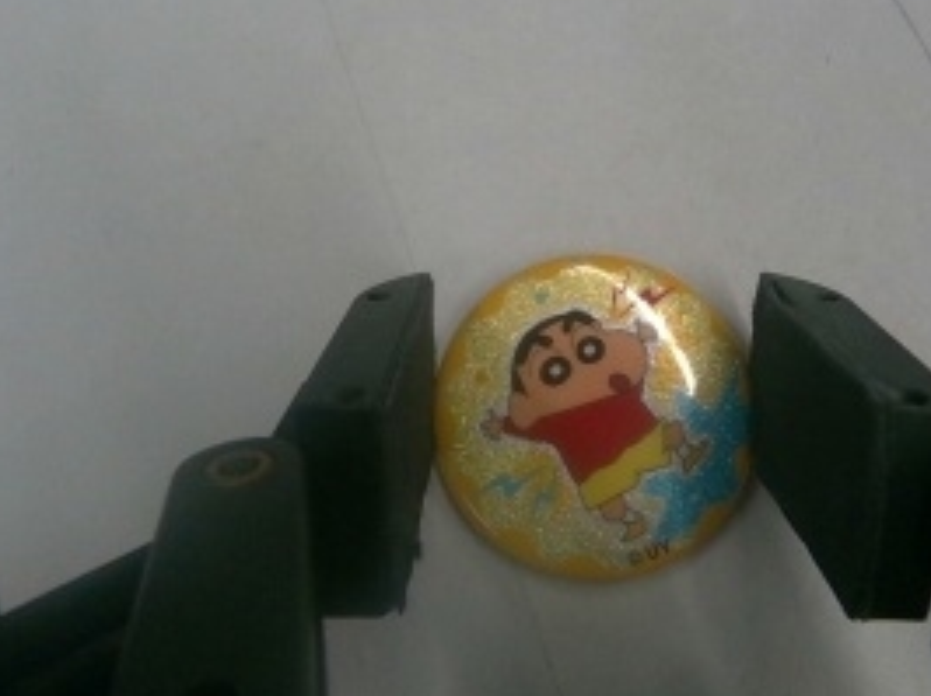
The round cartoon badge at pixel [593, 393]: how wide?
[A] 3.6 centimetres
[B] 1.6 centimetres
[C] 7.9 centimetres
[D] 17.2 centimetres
[A] 3.6 centimetres

